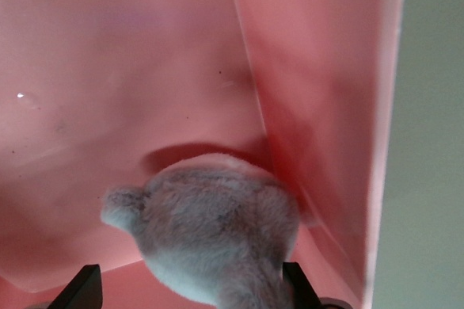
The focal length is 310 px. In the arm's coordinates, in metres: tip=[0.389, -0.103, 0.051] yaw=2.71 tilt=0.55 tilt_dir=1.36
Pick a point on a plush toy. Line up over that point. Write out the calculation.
Plush toy: at (213, 222)
Spot straight below the gripper: (184, 196)
Error right in the picture ≈ 0.011 m
Error up in the picture ≈ 0.040 m (as if seen from straight overhead; perspective puts the point's pixel below the landing spot)
Picture right, in the arm's axes = (cos(yaw), sin(yaw)) = (cos(2.71), sin(2.71)) = (-0.908, 0.418)
Picture up, in the arm's axes = (-sin(yaw), cos(yaw)) = (-0.418, -0.908)
Move = error right * picture right + error up * picture up = 0.011 * (-0.908, 0.418) + 0.040 * (-0.418, -0.908) = (-0.027, -0.032) m
Goal = tip + move = (0.389, -0.103) + (-0.027, -0.032) = (0.362, -0.135) m
Length of the move = sqrt((-0.027)^2 + (-0.032)^2) = 0.042 m
Lined up before the move (within 0.02 m)? 0.042 >= 0.02, so no
